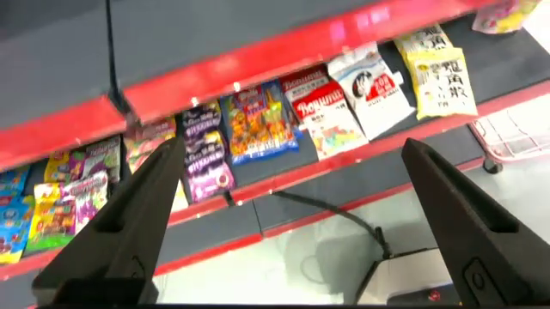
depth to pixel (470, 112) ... 642 millimetres.
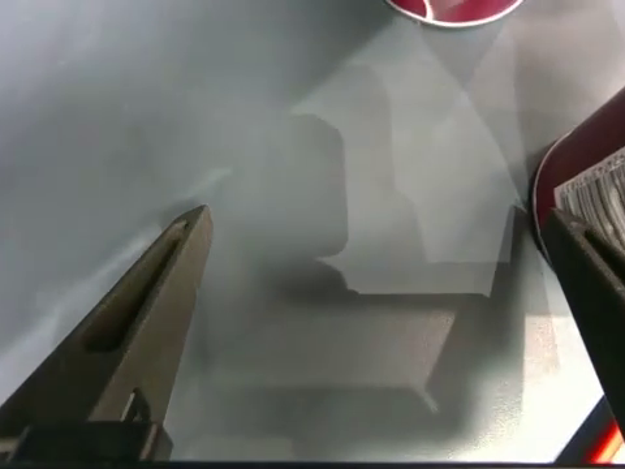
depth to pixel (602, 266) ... 91 millimetres.
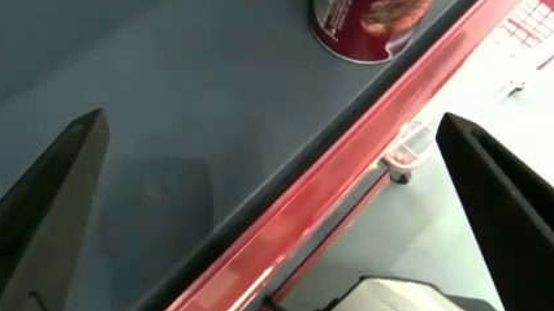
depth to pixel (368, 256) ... 1158 millimetres.
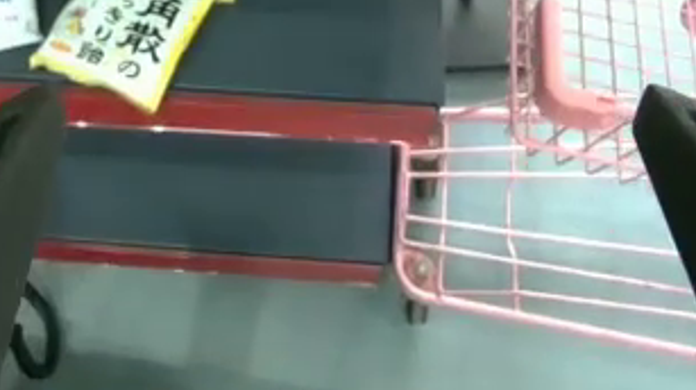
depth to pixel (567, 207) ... 1201 millimetres.
